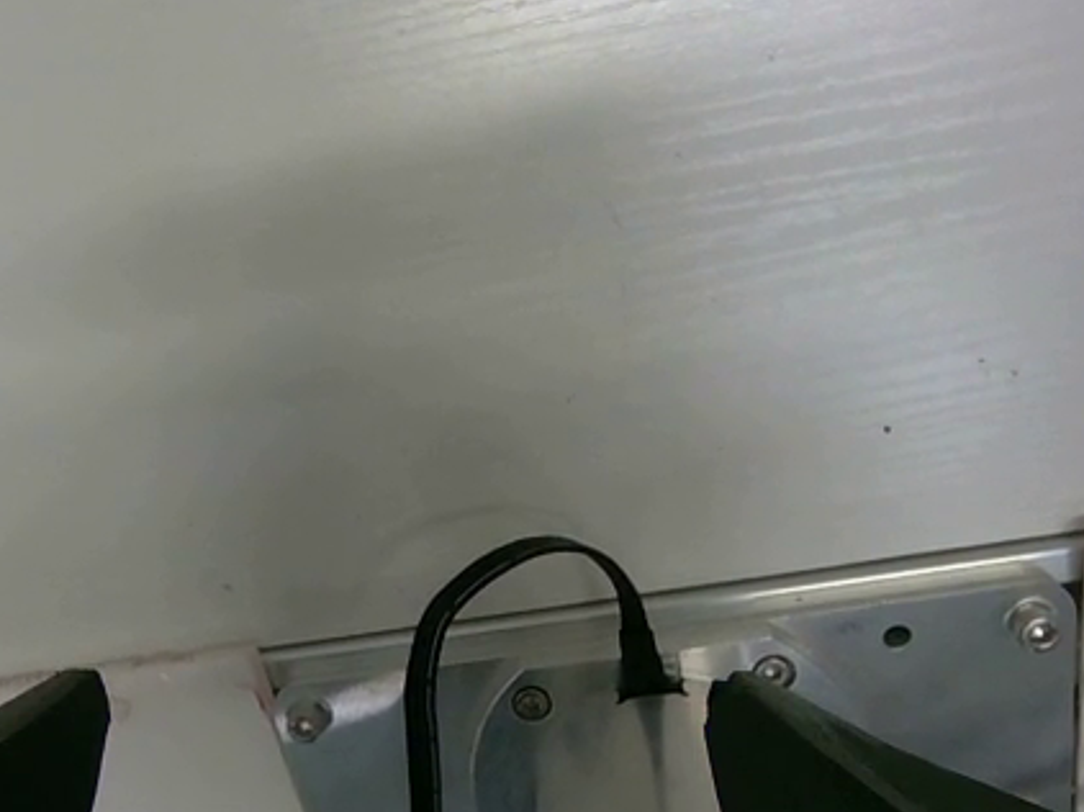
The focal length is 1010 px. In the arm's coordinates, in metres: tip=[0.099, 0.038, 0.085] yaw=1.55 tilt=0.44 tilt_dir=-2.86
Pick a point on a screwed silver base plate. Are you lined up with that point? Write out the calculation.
Screwed silver base plate: at (944, 653)
Spot straight below the gripper: (465, 445)
Error right in the picture ~ 0.110 m
Error up in the picture ~ -0.034 m
Picture right, in the arm's axes = (cos(yaw), sin(yaw)) = (cos(1.55), sin(1.55)) = (0.021, 1.000)
Picture up, in the arm's axes = (-sin(yaw), cos(yaw)) = (-1.000, 0.021)
Move = error right * picture right + error up * picture up = 0.110 * (0.021, 1.000) + (-0.034) * (-1.000, 0.021) = (0.036, 0.109) m
New position = tip + move = (0.099, 0.038) + (0.036, 0.109) = (0.135, 0.147) m
Distance to move = sqrt(0.036**2 + 0.109**2) = 0.115 m
Lined up (within 0.02 m)? 0.115 >= 0.02, so no
